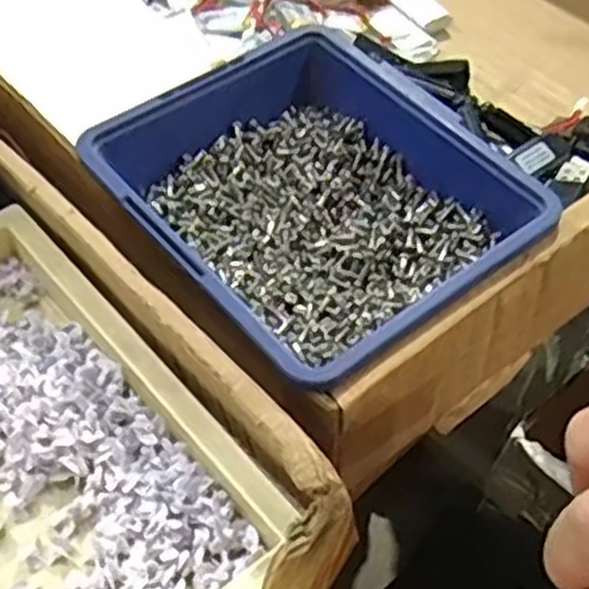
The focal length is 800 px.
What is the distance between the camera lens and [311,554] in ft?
0.746

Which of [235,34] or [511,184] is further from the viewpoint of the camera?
[235,34]

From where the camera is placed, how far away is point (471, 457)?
3.360 feet

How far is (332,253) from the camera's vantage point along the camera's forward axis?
0.312m

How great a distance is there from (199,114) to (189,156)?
0.018 meters

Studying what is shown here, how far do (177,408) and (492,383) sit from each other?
0.123 meters

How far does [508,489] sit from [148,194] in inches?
22.41

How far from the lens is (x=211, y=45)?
16.88 inches

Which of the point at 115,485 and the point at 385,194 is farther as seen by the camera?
the point at 385,194

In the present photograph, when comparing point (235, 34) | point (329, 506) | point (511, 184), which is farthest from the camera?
point (235, 34)

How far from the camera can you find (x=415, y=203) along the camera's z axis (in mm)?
318

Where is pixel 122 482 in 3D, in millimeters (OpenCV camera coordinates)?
(-57, 63, 265)

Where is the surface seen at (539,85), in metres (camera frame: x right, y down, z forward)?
(0.128, -0.109, 0.427)

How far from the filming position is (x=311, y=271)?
0.305m

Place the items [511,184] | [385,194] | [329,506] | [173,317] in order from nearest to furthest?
[329,506]
[173,317]
[511,184]
[385,194]

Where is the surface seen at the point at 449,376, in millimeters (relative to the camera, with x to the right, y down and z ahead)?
(54, 28, 277)

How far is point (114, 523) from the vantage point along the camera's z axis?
25.5 cm

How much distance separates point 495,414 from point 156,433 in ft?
2.605

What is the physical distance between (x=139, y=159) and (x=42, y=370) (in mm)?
90

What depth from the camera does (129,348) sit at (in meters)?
0.286

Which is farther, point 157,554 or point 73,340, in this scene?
point 73,340

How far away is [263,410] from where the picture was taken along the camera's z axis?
0.236 meters

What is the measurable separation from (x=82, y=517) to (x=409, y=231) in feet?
0.520
